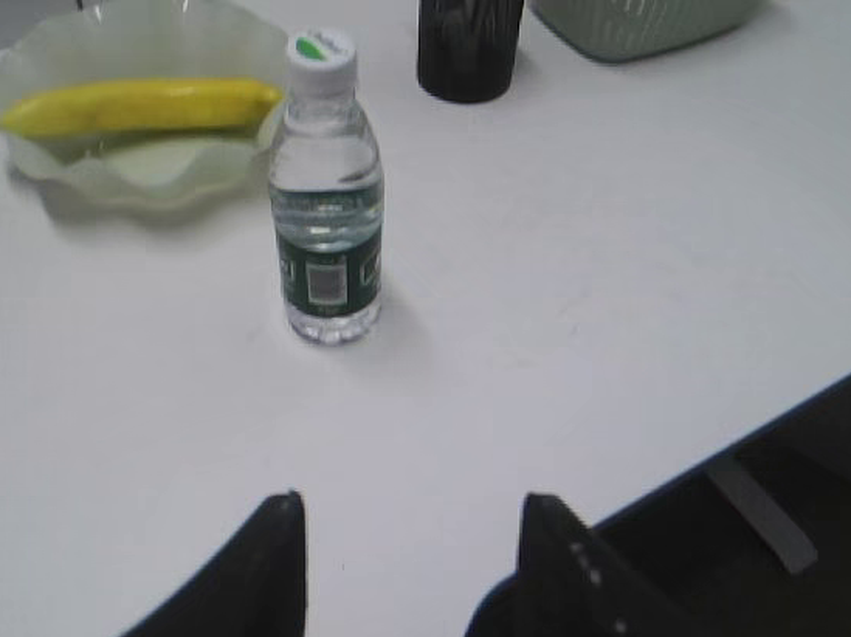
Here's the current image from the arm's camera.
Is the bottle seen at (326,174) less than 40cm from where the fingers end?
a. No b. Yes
b.
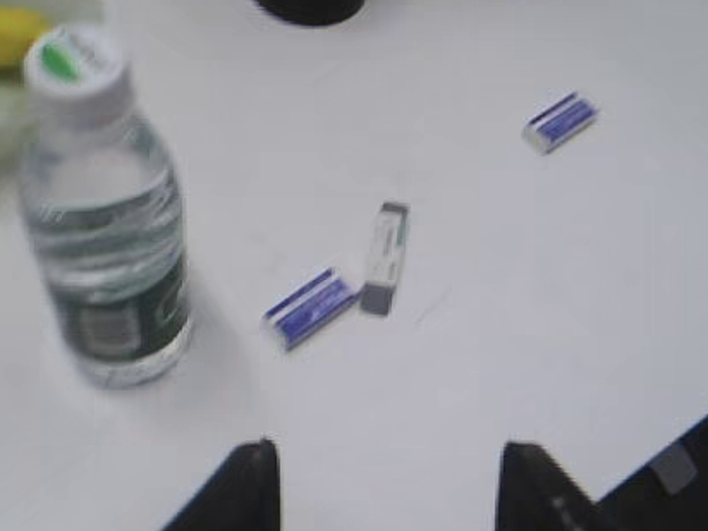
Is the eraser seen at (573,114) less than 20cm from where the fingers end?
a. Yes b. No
b.
